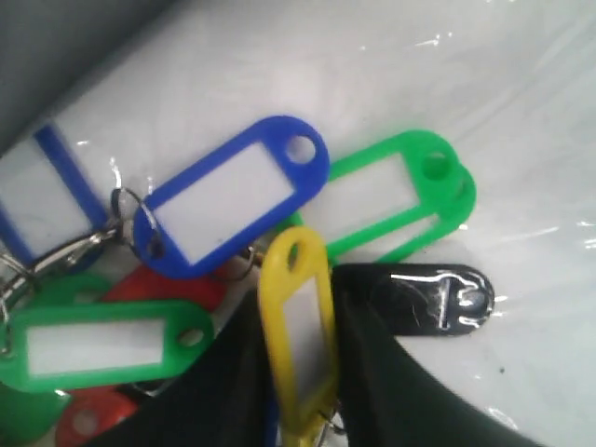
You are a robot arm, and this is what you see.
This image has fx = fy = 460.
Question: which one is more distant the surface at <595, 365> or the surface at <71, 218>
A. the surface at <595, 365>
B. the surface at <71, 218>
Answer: A. the surface at <595, 365>

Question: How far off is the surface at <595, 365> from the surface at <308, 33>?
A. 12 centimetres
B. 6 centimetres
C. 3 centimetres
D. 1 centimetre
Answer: A. 12 centimetres

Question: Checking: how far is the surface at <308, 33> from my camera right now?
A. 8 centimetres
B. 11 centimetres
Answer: B. 11 centimetres

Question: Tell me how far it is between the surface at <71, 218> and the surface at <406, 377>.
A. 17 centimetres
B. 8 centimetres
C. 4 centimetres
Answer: B. 8 centimetres

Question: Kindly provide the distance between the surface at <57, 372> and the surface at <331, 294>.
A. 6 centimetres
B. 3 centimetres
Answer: A. 6 centimetres

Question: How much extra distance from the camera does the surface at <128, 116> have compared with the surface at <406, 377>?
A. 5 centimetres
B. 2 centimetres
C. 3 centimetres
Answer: C. 3 centimetres

